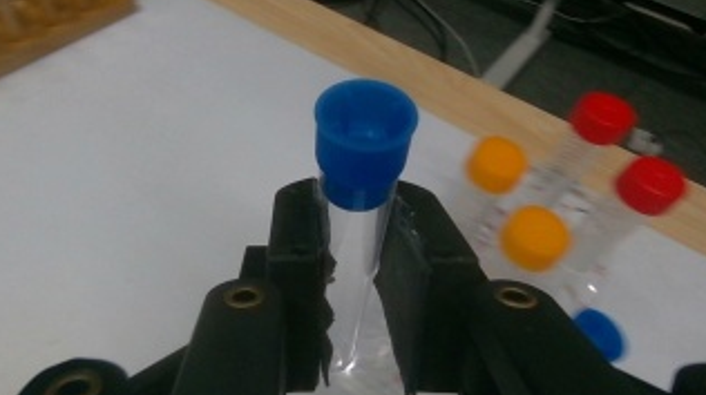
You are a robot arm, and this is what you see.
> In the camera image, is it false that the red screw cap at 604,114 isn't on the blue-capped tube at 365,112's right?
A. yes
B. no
A
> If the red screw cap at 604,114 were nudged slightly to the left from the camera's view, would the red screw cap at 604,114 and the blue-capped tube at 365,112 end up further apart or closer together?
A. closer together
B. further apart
A
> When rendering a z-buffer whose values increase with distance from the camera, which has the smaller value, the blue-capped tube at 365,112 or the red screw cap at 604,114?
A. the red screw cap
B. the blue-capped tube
B
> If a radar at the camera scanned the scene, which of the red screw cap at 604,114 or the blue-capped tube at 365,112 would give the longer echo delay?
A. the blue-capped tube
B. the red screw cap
B
